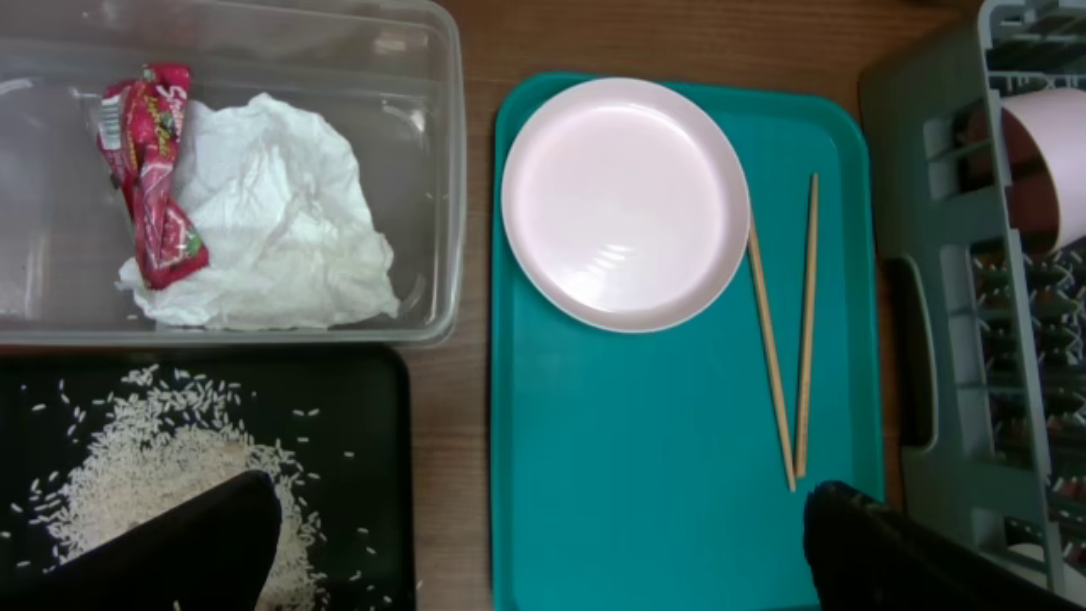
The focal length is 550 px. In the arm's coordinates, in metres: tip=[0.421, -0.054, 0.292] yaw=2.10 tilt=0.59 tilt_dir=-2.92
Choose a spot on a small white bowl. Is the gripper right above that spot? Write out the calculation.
Small white bowl: pixel (623, 180)
Going straight down, the gripper lands at: (456, 396)
Offset right in the image ≈ 0.119 m
Offset up in the image ≈ 0.161 m
Image right, in the arm's axes = (cos(yaw), sin(yaw)) = (cos(2.10), sin(2.10)) = (-0.505, 0.863)
Image up, in the arm's axes = (-sin(yaw), cos(yaw)) = (-0.863, -0.505)
Move = offset right * image right + offset up * image up = 0.119 * (-0.505, 0.863) + 0.161 * (-0.863, -0.505) = (-0.199, 0.021) m
Target = tip + move = (0.421, -0.054) + (-0.199, 0.021) = (0.222, -0.033) m
Distance to move = sqrt((-0.199)^2 + 0.021^2) = 0.200 m
Lined up (within 0.02 m)? 0.200 >= 0.02, so no
